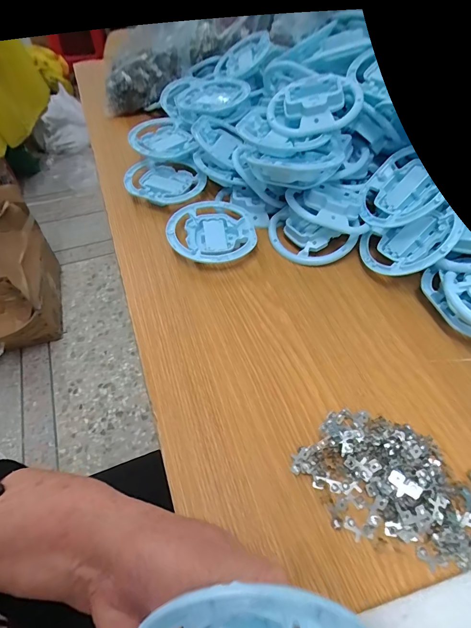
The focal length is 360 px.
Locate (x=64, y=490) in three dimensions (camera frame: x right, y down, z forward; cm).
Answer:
(-10.6, 10.9, 22.0)

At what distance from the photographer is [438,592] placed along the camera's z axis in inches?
8.96

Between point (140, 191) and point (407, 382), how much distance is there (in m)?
0.391

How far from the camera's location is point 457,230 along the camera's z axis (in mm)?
344

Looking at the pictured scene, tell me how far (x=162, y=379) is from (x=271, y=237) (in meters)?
0.216

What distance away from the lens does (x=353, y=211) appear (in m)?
0.400

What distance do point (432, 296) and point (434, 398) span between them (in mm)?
110

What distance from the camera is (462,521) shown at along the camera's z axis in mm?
254

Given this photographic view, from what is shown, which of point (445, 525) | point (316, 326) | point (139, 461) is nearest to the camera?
point (445, 525)

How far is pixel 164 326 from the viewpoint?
357 mm

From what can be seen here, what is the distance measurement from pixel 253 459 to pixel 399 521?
11.0 cm

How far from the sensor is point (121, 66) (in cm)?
58.3

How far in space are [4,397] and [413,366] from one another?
124.9 cm

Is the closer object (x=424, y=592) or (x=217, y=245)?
(x=424, y=592)

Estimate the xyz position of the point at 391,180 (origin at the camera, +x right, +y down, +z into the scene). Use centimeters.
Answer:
(18.2, -15.6, 41.5)

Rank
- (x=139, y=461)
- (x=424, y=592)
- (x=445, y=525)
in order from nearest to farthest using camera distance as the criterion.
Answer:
(x=424, y=592), (x=445, y=525), (x=139, y=461)

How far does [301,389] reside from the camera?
0.318 meters

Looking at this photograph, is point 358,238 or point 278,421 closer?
point 278,421

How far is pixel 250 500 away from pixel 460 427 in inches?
7.51

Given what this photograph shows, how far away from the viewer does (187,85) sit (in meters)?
0.575

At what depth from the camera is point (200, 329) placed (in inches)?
13.92

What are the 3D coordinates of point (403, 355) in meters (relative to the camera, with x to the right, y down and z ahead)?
(0.162, 0.040, 0.343)

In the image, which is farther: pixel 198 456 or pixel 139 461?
pixel 139 461
